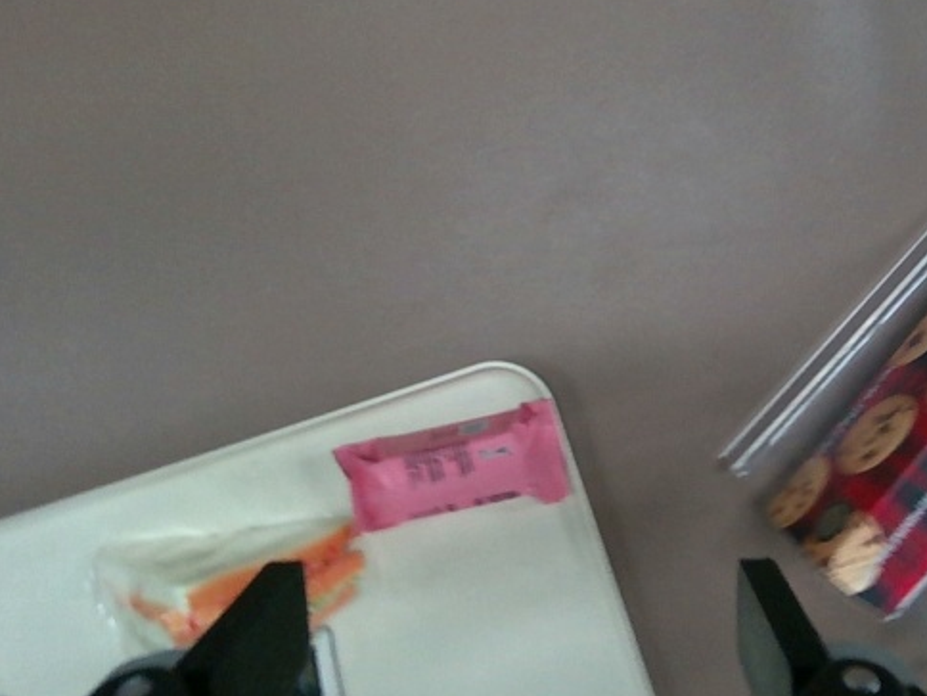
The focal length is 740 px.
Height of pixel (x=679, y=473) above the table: 0 mm
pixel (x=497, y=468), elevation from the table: 38 mm
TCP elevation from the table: 279 mm
